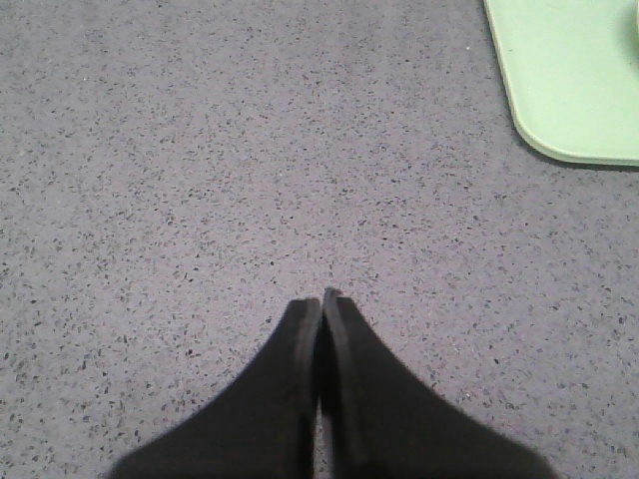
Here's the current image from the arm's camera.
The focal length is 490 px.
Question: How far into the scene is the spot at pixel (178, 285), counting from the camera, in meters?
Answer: 0.256 meters.

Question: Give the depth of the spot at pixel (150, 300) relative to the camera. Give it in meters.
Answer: Close to 0.251 meters.

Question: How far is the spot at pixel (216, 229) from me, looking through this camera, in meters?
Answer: That's 0.277 meters.

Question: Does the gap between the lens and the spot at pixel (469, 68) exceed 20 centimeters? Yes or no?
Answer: yes

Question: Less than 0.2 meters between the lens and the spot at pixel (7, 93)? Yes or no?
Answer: no

